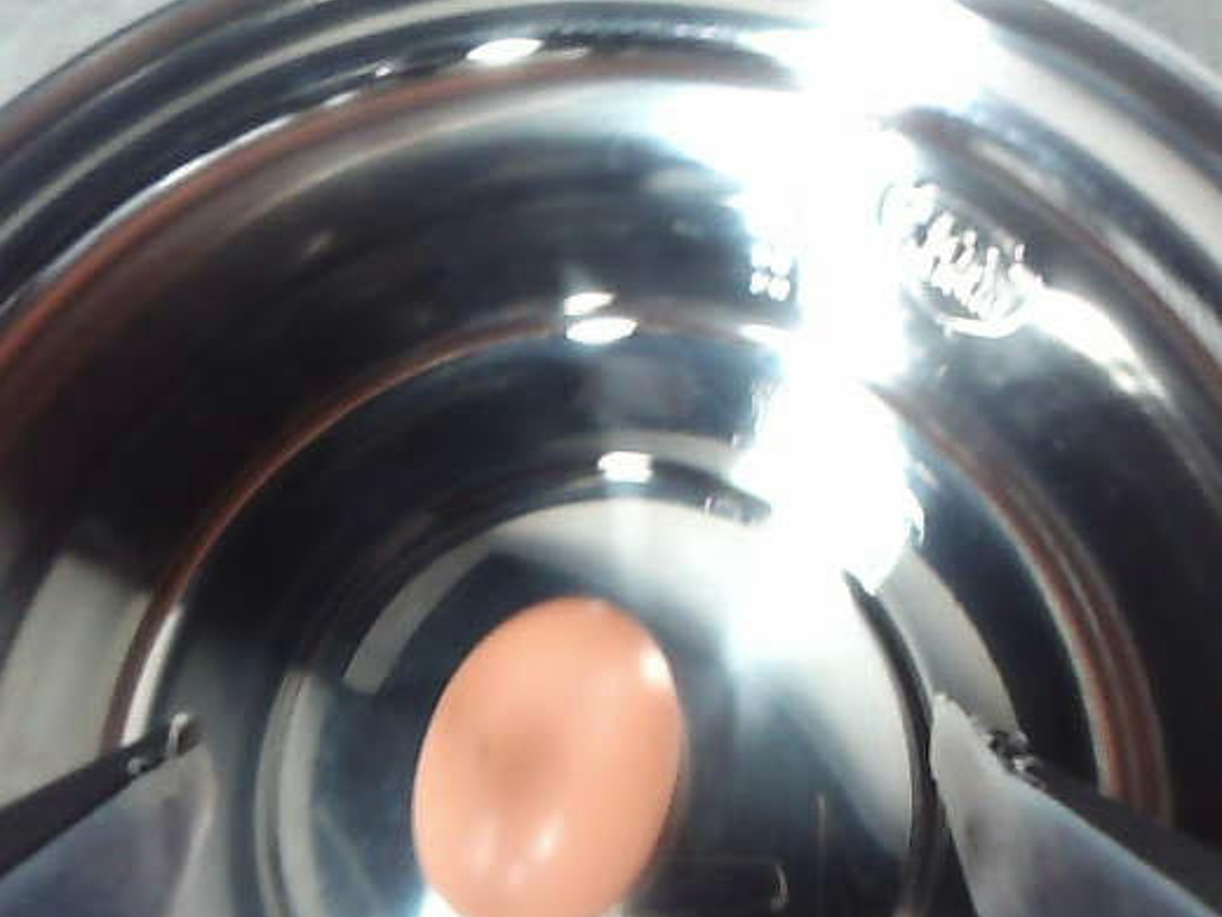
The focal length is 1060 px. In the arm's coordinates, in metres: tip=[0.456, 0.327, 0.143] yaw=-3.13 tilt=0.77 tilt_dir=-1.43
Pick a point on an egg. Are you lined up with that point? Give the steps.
Egg: pixel (546, 774)
Where the gripper would land if it went straight down: (608, 796)
Offset right in the image ≈ -0.010 m
Offset up in the image ≈ 0.003 m
Image right, in the arm's axes = (cos(yaw), sin(yaw)) = (cos(-3.13), sin(-3.13)) = (-1.000, -0.012)
Image up, in the arm's axes = (-sin(yaw), cos(yaw)) = (0.012, -1.000)
Move = offset right × image right + offset up × image up = -0.010 × (-1.000, -0.012) + 0.003 × (0.012, -1.000) = (0.010, -0.003) m
Goal = tip + move = (0.456, 0.327) + (0.010, -0.003) = (0.466, 0.324) m
Length of the move = √(0.010² + (-0.003)²) = 0.010 m
Lined up (within 0.02 m)? 0.010 < 0.02, so yes
